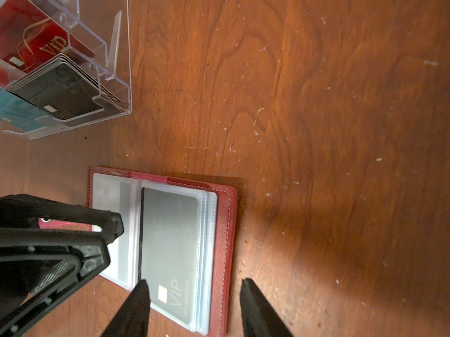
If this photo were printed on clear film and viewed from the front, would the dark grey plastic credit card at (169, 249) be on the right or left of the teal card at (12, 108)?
right
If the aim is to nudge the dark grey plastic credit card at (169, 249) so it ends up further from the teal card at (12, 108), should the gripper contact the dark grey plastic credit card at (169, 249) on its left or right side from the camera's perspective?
left
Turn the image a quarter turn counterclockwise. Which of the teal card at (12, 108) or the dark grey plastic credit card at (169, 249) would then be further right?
the dark grey plastic credit card
